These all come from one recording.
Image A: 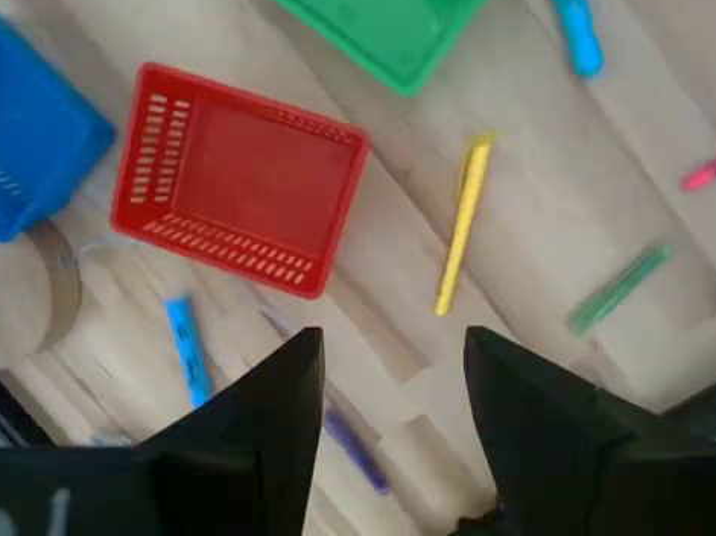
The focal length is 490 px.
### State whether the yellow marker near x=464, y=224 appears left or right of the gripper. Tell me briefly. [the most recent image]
It's right for the yellow marker near x=464, y=224.

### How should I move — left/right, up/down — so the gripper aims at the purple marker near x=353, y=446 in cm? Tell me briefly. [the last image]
Slide 1.1cm to the left and 21.8cm down.

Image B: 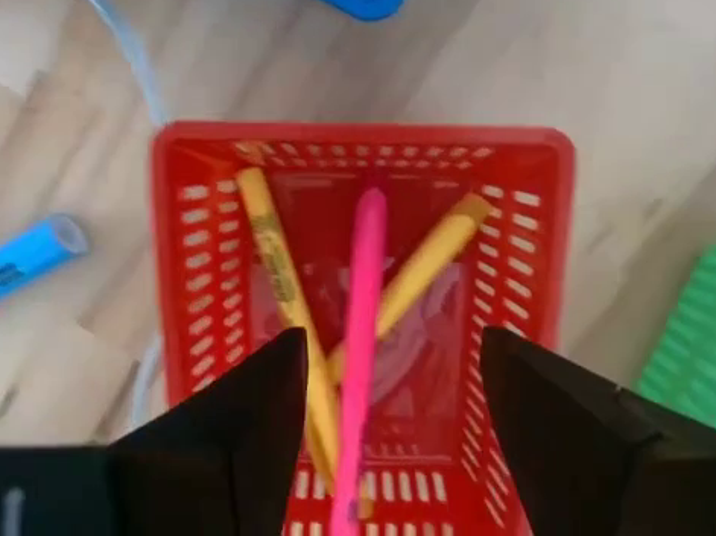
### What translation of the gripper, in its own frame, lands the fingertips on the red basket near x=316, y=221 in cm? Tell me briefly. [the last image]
You'd move 2.4cm to the left, 0.8cm up and 8.7cm forward.

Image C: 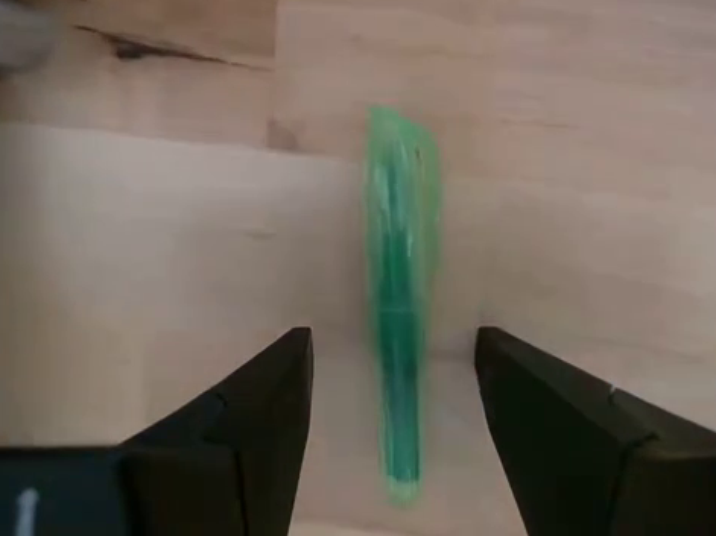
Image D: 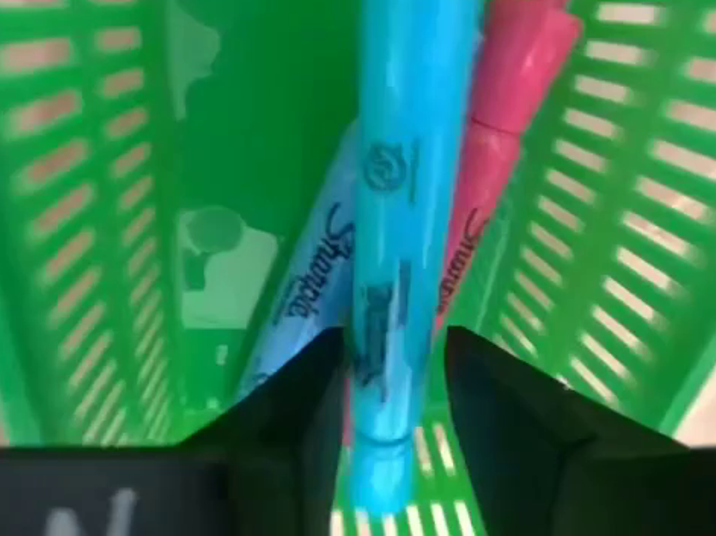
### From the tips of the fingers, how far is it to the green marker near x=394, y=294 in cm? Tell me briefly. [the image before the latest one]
1.3cm, roughly.

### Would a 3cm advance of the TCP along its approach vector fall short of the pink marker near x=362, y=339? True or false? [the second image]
true

